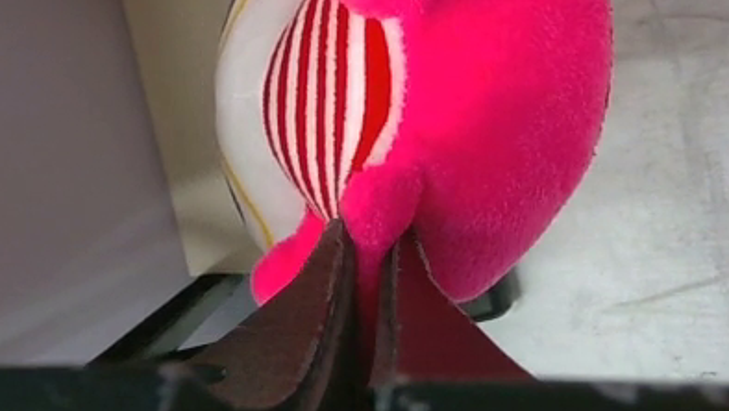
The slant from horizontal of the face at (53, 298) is 89 deg.
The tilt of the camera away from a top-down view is 50 deg.
